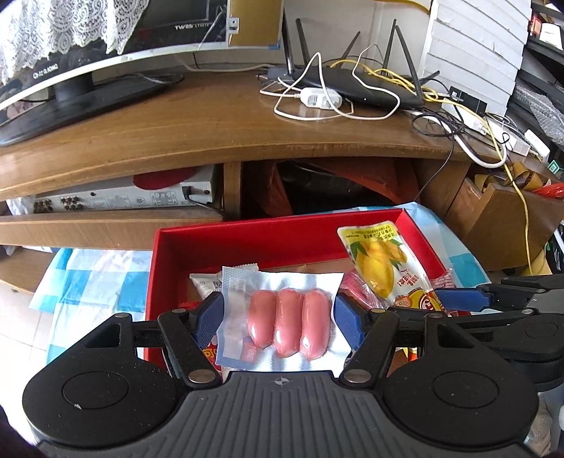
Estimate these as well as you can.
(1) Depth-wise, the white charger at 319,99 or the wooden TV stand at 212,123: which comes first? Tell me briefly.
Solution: That's the wooden TV stand.
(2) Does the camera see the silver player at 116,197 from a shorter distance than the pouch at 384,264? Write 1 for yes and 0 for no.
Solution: 0
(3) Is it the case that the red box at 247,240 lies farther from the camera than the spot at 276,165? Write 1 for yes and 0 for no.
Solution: 0
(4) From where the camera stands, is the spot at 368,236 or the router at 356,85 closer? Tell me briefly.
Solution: The spot at 368,236 is nearer the lens.
